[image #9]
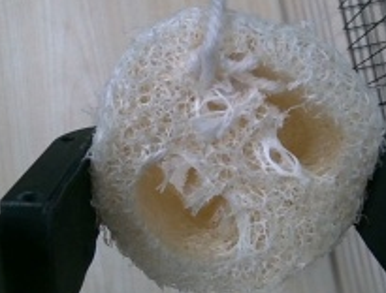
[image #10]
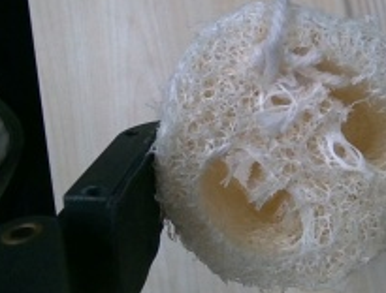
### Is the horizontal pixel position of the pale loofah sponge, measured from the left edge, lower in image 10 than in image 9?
No.

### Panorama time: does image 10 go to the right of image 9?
No.

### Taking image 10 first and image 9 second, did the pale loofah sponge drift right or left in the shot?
Left.

